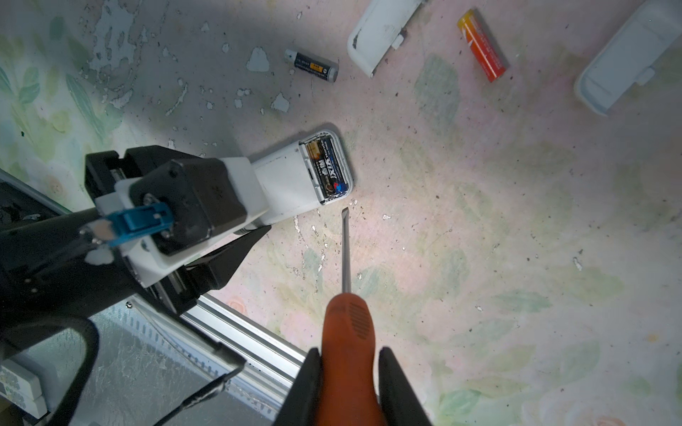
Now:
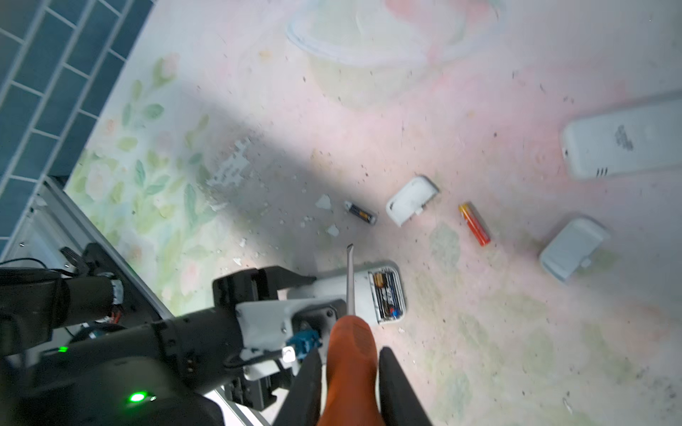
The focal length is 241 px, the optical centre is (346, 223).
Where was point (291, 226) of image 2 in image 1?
[225, 109]
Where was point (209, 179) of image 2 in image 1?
[91, 60]
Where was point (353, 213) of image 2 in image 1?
[301, 69]
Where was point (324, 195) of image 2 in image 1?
[256, 48]
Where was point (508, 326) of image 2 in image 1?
[518, 188]
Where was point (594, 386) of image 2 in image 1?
[615, 239]
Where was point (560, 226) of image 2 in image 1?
[619, 21]
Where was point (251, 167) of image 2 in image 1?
[140, 24]
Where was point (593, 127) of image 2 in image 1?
out of view
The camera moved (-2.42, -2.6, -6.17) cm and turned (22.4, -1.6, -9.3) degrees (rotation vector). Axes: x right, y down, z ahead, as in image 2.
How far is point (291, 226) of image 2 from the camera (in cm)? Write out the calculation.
Same point in image 1: (225, 109)
Lens distortion: small, but non-square pixels can throw off triangulation
Depth ≈ 31.0 cm
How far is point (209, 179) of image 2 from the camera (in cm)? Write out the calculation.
Same point in image 1: (91, 60)
Lens distortion: small, but non-square pixels can throw off triangulation
Depth ≈ 35.8 cm
